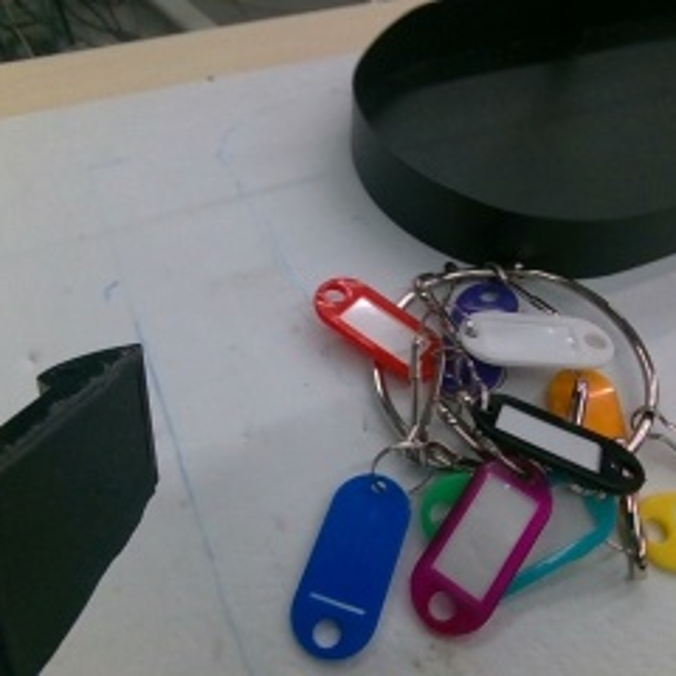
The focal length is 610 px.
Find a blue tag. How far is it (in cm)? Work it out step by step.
Position in the image: (342, 595)
Edge pixels: (312, 554), (389, 580)
Size in the image = √((389 − 312)² + (580 − 554)²) = 81 px
Actual size ≈ 2.1 cm
Distance from the camera = focal length × actual size ÷ size in the image = 610 × 2.1 ÷ 81 = 15.8 cm
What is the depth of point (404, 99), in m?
0.285
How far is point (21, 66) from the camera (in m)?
0.325
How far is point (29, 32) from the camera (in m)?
1.354
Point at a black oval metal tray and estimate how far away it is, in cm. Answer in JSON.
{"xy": [590, 133], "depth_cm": 28.1}
